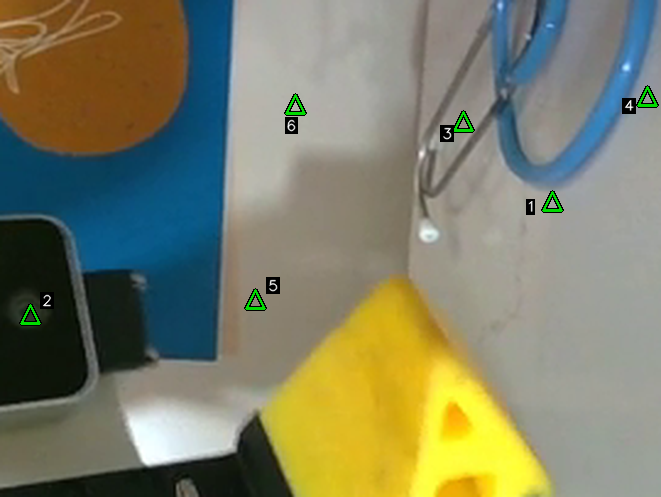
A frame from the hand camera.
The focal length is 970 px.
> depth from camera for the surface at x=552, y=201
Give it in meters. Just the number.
0.457
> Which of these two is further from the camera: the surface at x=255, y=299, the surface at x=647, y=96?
surface at x=255, y=299
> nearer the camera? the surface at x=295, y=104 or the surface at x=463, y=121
surface at x=463, y=121
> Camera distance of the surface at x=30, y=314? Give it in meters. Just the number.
0.200
